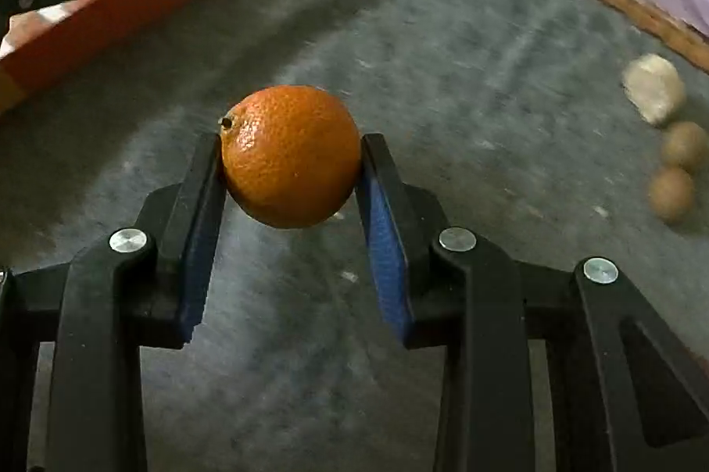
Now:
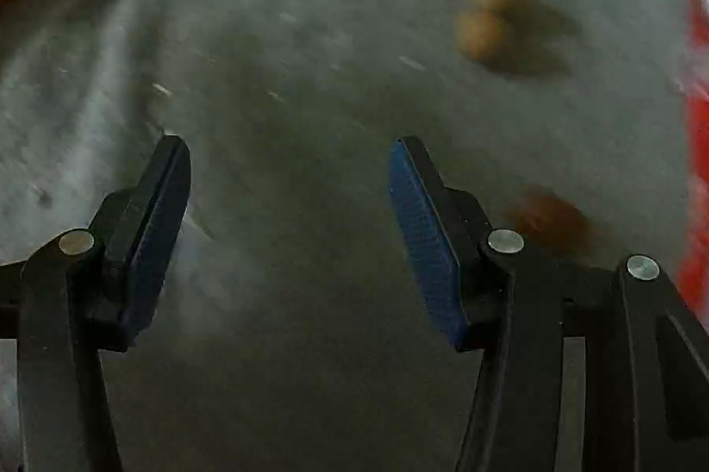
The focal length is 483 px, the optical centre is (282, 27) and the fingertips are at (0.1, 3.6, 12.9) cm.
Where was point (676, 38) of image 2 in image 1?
out of view
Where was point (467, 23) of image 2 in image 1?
[664, 181]
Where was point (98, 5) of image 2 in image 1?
[247, 84]
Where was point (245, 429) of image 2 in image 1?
out of view
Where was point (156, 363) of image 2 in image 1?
out of view
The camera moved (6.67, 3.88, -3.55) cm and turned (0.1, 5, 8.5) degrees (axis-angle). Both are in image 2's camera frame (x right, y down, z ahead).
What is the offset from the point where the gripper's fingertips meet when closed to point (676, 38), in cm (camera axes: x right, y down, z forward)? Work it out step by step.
Match in image 1: out of view, so can't triangulate
Depth by eye ≈ 16.9 cm
Right of the camera ≈ 18.3 cm
Down from the camera ≈ 0.5 cm
Offset = (right, down, depth) − fingertips = (18.3, 0.5, 16.9) − (0.1, 3.6, 12.9) = (18.2, -3.1, 4.0) cm
Between the fingers? no
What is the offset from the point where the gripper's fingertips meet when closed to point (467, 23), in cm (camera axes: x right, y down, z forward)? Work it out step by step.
Match in image 1: (664, 181)
Lens distortion: too large to triangulate
Depth by eye ≈ 18.4 cm
Right of the camera ≈ 7.4 cm
Down from the camera ≈ -0.2 cm
Offset = (right, down, depth) − fingertips = (7.4, -0.2, 18.4) − (0.1, 3.6, 12.9) = (7.3, -3.8, 5.5) cm
Between the fingers? no
